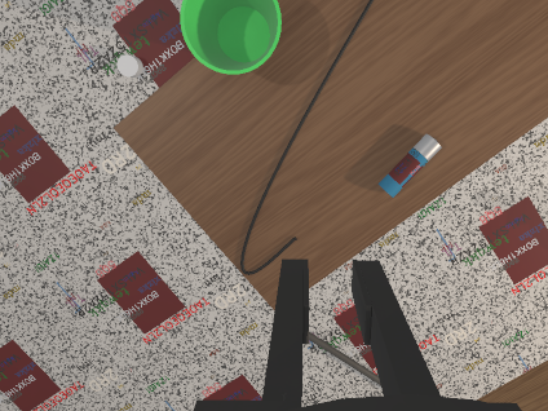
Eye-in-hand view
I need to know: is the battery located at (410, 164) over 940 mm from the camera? No
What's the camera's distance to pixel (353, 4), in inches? The camera is 15.4 in from pixel (353, 4).
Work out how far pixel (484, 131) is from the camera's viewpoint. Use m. The depth is 0.410 m.
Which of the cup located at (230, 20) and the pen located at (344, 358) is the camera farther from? The pen sits farther back.
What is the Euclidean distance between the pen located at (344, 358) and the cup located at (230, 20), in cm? Estimated: 38.5 cm.
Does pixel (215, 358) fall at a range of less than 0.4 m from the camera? No
